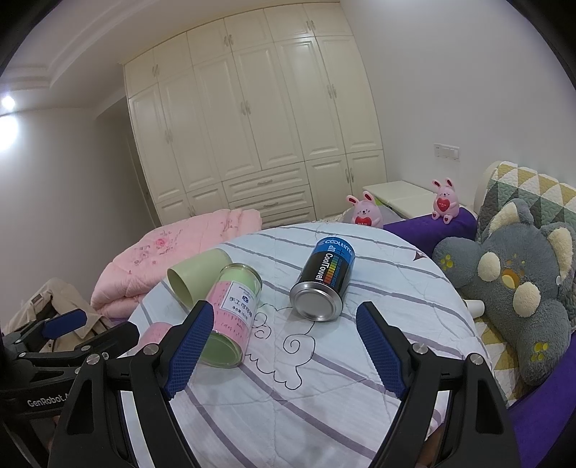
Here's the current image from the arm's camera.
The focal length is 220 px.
| 3D distance between the surface at (138,215) and the surface at (348,65) | 3.47 m. |
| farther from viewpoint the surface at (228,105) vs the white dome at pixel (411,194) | Not in view. |
